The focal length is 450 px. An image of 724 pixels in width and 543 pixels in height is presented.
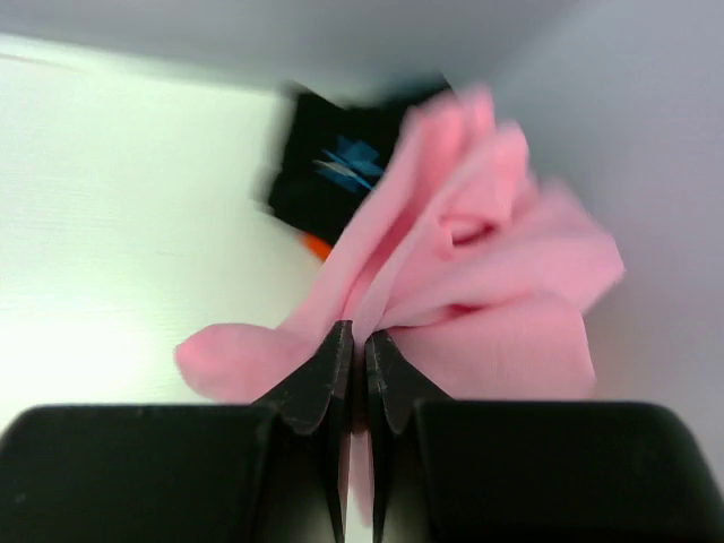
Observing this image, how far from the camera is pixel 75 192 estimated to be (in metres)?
0.37

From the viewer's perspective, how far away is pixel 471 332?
0.15m

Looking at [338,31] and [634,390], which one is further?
[338,31]

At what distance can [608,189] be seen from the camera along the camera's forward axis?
382mm

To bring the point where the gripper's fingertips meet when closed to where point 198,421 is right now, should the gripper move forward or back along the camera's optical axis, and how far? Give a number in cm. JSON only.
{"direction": "back", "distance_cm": 11.6}

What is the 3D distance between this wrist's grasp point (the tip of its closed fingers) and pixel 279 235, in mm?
287

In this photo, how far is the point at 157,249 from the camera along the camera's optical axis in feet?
1.25

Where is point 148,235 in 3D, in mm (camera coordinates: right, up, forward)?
(-180, 29, 381)

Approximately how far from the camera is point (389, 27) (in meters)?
0.41

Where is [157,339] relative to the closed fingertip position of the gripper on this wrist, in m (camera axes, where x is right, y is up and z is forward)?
(-0.166, -0.037, 0.218)

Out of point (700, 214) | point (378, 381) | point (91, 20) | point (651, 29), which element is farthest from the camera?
point (91, 20)

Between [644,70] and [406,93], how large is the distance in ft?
0.65

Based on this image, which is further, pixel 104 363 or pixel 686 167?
pixel 104 363

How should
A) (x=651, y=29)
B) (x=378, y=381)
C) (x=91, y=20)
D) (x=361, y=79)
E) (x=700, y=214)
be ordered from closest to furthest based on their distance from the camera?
1. (x=378, y=381)
2. (x=700, y=214)
3. (x=651, y=29)
4. (x=91, y=20)
5. (x=361, y=79)

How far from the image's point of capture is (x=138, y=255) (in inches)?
14.78

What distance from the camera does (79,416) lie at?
3.3 cm

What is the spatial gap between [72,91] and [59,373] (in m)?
0.24

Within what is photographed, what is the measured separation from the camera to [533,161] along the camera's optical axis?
0.47 meters

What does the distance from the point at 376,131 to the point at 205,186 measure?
16.3 centimetres

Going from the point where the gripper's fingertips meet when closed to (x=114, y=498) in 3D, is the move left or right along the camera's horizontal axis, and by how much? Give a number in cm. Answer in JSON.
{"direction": "left", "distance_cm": 1.6}

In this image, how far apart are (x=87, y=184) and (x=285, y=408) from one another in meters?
0.38

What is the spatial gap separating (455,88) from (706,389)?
377 millimetres

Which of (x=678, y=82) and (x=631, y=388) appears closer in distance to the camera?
(x=678, y=82)

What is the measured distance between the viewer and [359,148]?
395 mm

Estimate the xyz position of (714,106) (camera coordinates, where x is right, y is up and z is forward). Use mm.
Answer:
(246, 112, 304)

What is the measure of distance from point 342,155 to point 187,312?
0.628 feet

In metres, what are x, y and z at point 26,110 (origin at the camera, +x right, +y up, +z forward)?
(-0.277, 0.133, 0.368)
